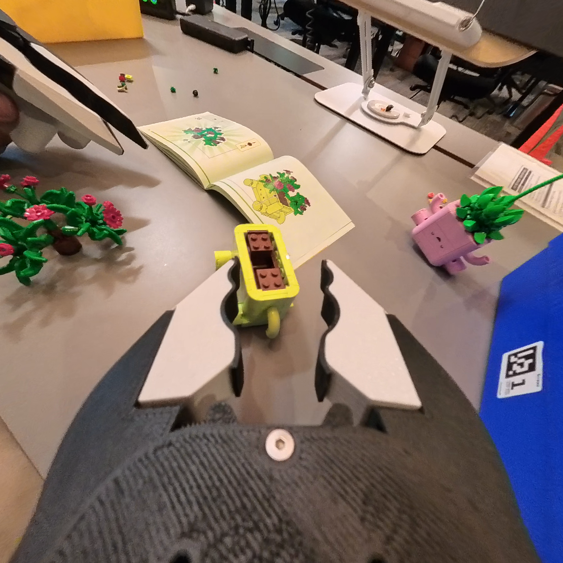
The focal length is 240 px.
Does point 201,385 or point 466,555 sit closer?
point 466,555

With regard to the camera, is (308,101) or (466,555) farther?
(308,101)

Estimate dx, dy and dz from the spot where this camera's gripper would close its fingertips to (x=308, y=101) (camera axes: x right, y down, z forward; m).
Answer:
(0.047, -0.308, 0.269)

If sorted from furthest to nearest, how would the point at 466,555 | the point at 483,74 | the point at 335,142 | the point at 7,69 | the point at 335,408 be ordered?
1. the point at 483,74
2. the point at 335,142
3. the point at 7,69
4. the point at 335,408
5. the point at 466,555

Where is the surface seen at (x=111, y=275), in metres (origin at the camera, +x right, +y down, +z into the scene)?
(-0.130, -0.005, 0.181)

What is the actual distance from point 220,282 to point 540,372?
0.200 meters

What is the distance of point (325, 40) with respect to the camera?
1.678m

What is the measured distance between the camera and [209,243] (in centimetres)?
21.4

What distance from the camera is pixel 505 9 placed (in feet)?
0.794

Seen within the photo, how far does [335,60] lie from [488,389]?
3.471m

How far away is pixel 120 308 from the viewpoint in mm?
169

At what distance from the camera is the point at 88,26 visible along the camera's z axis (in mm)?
377

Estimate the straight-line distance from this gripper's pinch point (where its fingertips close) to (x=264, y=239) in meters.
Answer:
0.028

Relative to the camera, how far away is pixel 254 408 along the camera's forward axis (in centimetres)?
15.0

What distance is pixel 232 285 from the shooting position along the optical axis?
10.7cm

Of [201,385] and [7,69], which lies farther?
[7,69]

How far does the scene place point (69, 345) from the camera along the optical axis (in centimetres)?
15.1

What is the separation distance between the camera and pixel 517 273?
9.28 inches

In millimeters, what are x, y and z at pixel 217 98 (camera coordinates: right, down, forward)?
(-99, -283, 365)

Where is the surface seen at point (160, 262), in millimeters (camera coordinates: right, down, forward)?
(-100, -16, 195)

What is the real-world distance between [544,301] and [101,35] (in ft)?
2.272

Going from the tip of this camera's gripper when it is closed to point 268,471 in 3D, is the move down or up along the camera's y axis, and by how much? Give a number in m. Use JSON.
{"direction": "down", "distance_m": 0.051}

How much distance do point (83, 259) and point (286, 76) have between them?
0.509m

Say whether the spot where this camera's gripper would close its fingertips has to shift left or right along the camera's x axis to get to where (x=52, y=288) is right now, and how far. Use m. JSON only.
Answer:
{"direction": "left", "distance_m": 0.163}

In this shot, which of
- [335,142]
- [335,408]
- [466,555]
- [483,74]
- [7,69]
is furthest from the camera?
[483,74]

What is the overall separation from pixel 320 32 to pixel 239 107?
185.0cm

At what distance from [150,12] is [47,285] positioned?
0.683 metres
